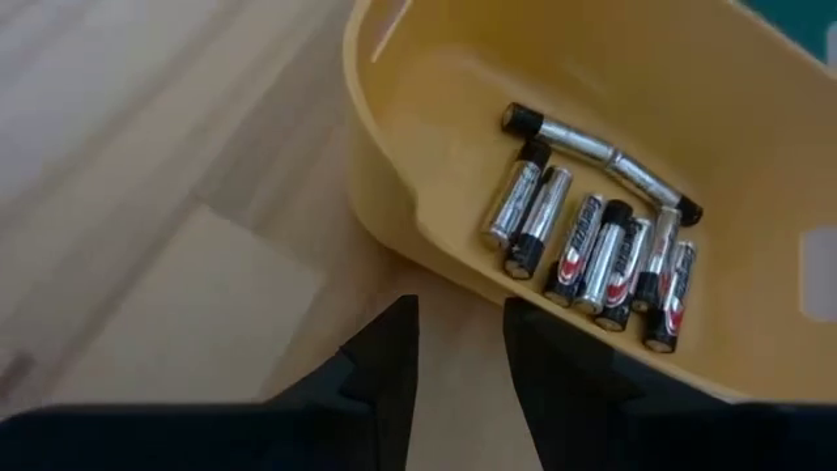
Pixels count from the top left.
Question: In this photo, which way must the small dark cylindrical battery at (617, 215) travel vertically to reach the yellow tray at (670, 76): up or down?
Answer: Up

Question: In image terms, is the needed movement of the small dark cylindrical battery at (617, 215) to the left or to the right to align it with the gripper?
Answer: Left

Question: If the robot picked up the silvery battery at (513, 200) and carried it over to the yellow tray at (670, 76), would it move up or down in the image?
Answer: Up

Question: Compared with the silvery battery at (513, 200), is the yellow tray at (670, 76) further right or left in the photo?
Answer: Right

